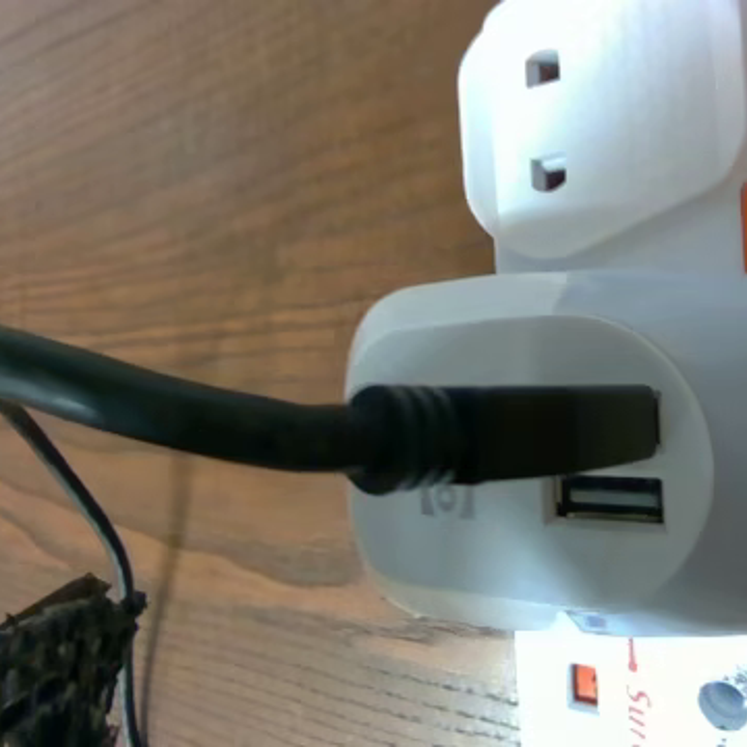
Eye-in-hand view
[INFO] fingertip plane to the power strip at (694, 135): 0.04m
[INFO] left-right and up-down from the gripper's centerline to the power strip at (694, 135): right 0.04m, up 0.06m
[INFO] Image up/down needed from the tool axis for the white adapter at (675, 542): up
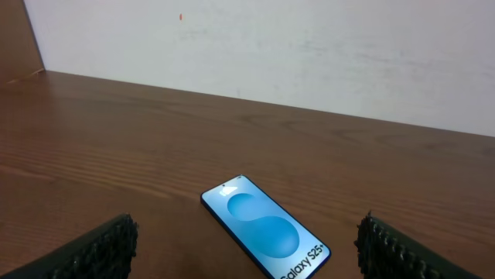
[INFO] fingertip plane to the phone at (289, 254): 0.11m
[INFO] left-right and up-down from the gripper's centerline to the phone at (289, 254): right 0.04m, down 0.15m
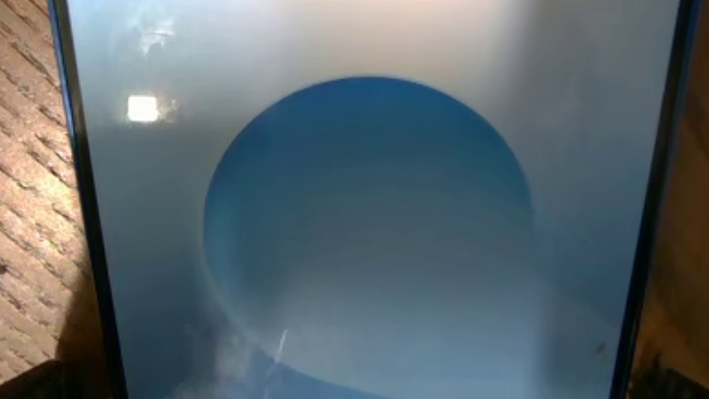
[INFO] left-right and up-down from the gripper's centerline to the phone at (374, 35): right 0.00m, up 0.06m
